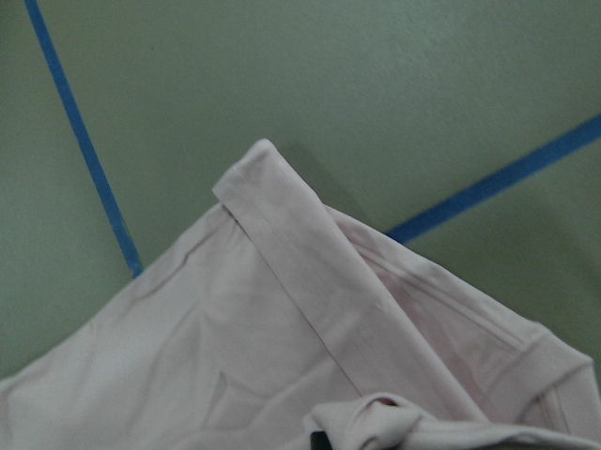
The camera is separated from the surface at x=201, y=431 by 25 centimetres.
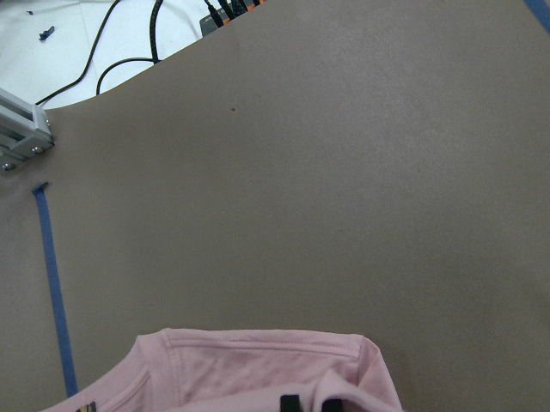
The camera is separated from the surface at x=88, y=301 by 30 centimetres.
